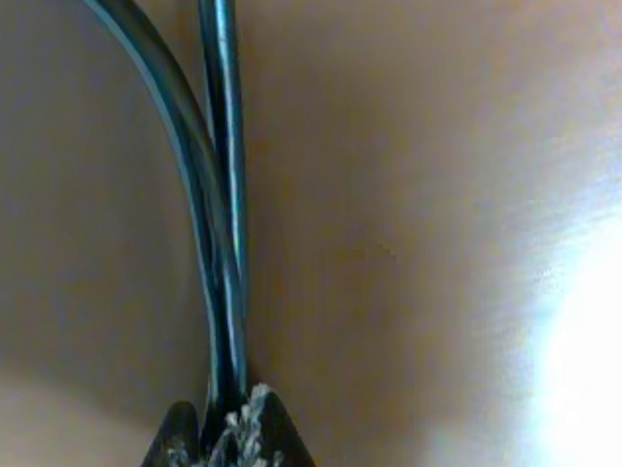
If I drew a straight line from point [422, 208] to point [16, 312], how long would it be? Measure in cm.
6.6 centimetres

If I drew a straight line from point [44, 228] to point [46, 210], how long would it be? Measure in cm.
0.3 centimetres

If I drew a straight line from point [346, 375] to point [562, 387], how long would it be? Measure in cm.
2.8 centimetres

